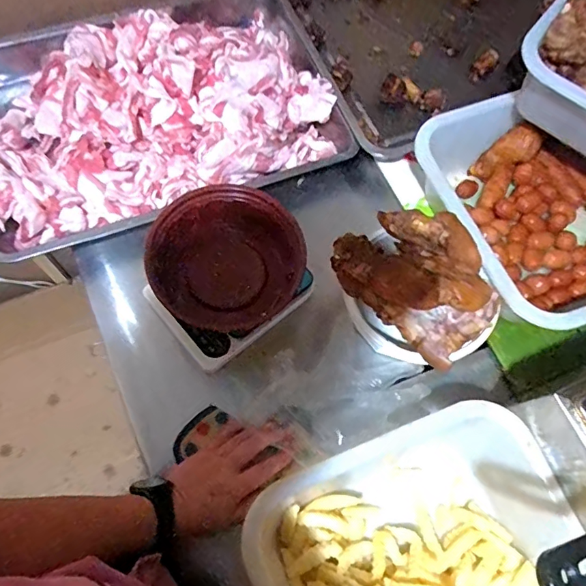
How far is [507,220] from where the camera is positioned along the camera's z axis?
0.63 metres

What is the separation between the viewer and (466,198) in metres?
0.67

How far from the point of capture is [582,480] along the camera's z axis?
1.478 feet

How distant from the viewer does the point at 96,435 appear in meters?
1.23

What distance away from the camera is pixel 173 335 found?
56.3cm

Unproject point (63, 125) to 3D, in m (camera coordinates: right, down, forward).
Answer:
(-0.295, -0.214, 0.603)

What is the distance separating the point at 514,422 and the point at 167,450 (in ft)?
1.25

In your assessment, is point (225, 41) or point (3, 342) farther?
point (3, 342)

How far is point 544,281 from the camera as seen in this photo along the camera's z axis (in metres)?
0.62

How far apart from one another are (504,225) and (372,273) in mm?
254

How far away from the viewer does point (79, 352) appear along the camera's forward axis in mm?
1274

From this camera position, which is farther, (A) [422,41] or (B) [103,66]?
(A) [422,41]

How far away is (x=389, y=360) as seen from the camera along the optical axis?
1.819ft

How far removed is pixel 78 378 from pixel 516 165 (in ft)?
3.80

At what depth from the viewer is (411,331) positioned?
1.561ft

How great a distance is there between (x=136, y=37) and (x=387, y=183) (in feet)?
1.30

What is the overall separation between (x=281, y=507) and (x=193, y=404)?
188mm

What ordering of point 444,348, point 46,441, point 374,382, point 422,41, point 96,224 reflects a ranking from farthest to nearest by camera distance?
1. point 46,441
2. point 422,41
3. point 96,224
4. point 374,382
5. point 444,348

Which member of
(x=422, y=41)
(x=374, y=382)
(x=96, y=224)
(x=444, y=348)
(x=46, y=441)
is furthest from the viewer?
(x=46, y=441)

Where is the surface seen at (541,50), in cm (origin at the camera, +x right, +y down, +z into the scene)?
(26.9, -26.2, 54.6)

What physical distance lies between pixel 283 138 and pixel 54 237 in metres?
0.33

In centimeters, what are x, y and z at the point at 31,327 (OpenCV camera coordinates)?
(-71.2, 9.3, 124.3)

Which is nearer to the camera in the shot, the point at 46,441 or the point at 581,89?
the point at 581,89
